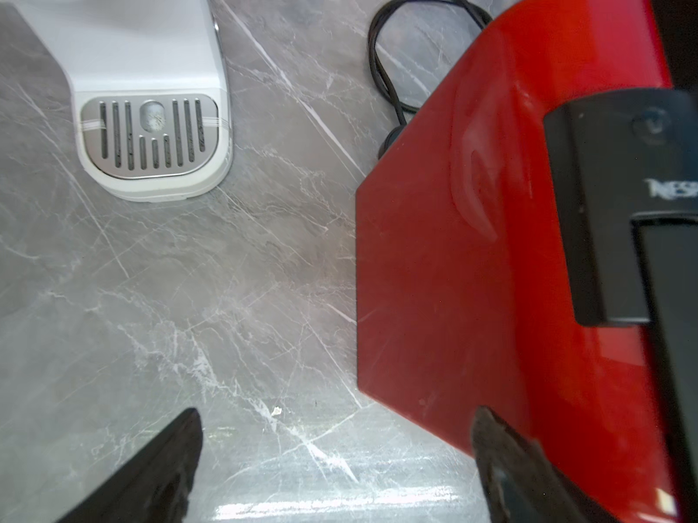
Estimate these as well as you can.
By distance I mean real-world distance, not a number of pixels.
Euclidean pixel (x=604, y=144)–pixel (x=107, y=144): 30.5 cm.
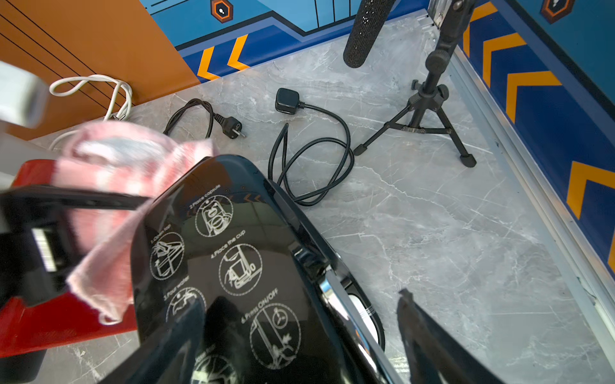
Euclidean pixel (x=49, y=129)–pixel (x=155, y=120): 36.6 cm.
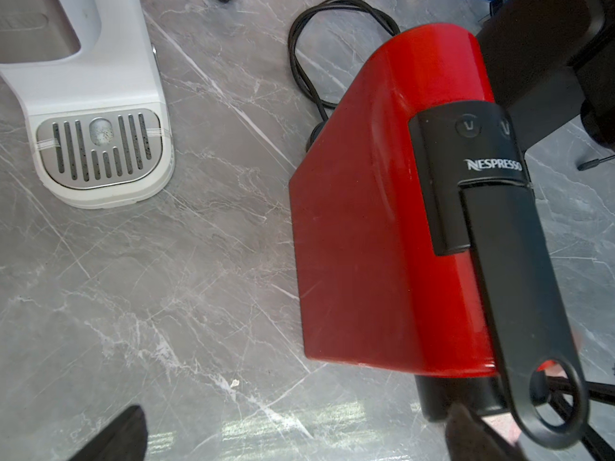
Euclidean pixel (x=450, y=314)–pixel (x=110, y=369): 26.7 cm.
